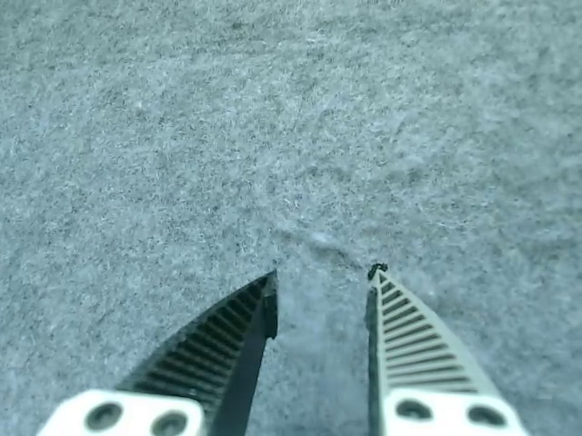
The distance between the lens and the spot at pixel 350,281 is 15 centimeters.
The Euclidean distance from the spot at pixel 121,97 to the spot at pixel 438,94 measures 16 centimeters.
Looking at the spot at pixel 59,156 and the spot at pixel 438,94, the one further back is the spot at pixel 59,156.
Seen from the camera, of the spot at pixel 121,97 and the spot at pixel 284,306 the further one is the spot at pixel 121,97.
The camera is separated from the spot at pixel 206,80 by 20 centimeters.
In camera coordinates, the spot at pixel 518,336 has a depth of 13 centimeters.
